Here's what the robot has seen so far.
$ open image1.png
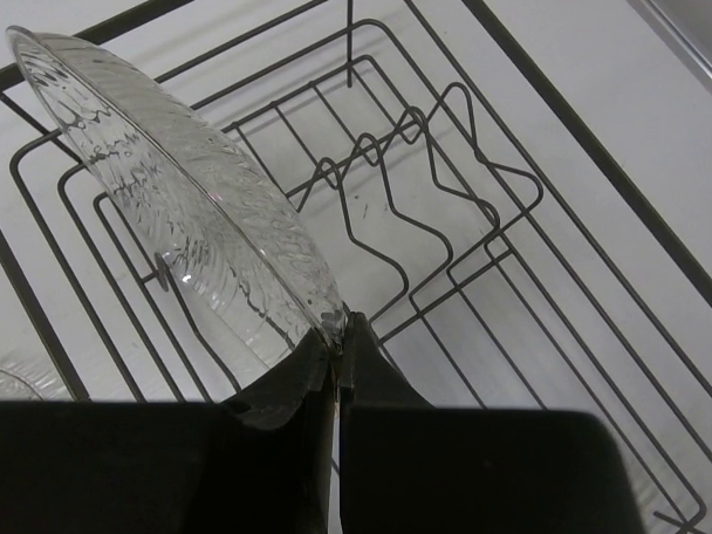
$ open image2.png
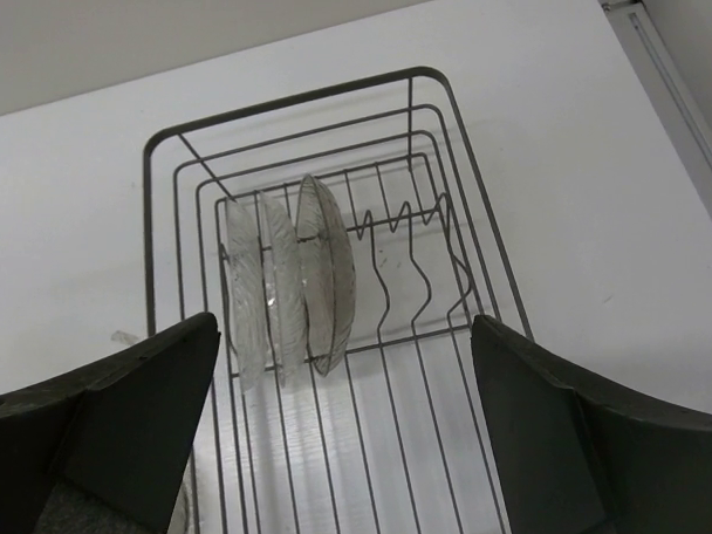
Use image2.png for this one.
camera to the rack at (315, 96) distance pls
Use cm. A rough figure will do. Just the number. 36
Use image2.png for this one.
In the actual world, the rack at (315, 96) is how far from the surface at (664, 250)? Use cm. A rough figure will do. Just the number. 33
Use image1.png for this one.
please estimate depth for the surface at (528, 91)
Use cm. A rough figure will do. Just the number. 35
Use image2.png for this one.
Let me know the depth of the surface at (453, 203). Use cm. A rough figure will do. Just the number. 43
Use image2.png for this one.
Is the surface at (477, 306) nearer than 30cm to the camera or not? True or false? false
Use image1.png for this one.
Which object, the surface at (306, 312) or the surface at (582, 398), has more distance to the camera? surface at (582, 398)
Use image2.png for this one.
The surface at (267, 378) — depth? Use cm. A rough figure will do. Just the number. 41
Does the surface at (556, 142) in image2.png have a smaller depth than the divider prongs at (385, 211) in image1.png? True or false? false
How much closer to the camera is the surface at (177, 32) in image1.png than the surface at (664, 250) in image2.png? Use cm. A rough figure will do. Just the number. 6
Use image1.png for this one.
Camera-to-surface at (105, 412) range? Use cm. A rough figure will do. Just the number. 3
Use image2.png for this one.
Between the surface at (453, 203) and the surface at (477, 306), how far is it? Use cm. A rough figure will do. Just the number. 10
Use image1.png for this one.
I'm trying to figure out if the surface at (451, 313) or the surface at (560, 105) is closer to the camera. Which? surface at (560, 105)
